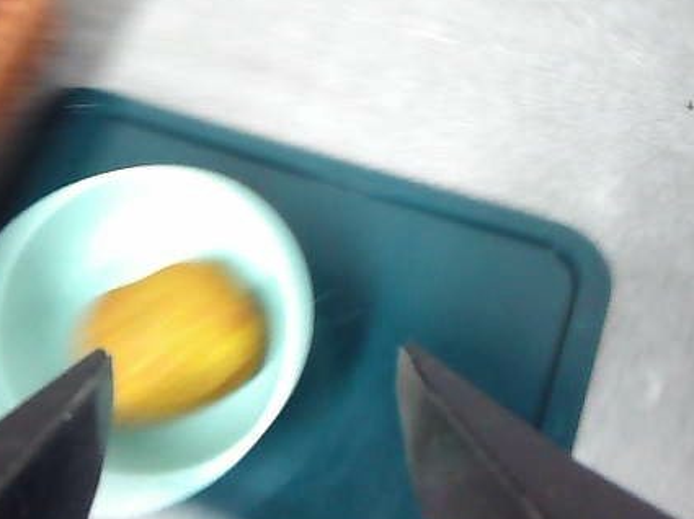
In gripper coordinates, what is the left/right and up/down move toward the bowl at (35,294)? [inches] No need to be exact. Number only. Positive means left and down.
+3, +3
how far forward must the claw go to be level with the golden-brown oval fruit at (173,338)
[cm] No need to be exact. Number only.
12
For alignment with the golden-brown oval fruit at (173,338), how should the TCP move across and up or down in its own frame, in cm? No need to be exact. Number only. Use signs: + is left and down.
+3, +7
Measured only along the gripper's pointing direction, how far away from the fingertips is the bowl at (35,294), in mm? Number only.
147
